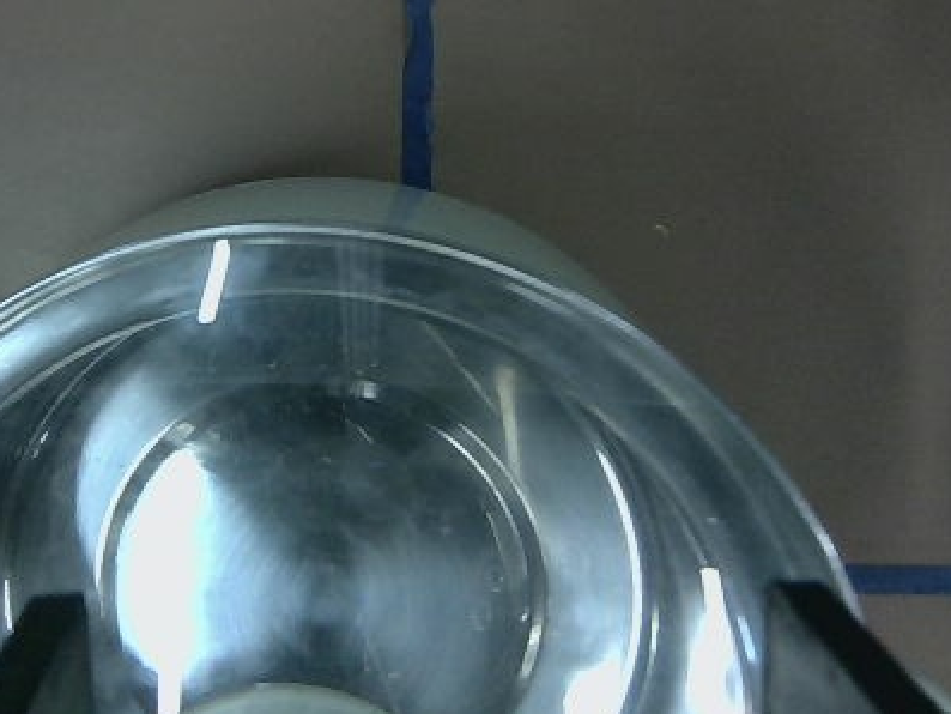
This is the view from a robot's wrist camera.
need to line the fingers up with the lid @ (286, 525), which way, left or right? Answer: left
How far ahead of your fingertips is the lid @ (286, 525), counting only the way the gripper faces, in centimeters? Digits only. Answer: 17.9
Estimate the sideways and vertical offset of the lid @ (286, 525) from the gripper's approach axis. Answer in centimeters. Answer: left: 2.8, down: 6.0
